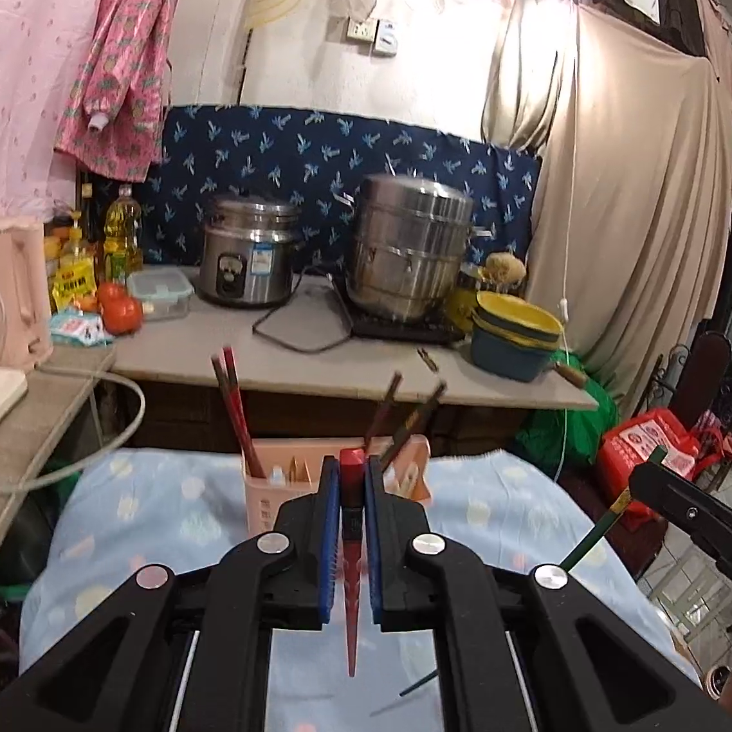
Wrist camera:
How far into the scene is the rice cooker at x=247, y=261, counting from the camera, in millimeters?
The camera is 863 mm from the rice cooker at x=247, y=261.
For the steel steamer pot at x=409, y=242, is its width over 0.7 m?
nope
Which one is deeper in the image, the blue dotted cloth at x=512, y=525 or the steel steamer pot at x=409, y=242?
That's the steel steamer pot.
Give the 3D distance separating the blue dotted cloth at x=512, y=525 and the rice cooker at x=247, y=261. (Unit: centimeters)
About 75.1 cm.
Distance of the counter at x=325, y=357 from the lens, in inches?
About 31.2 in from the camera.
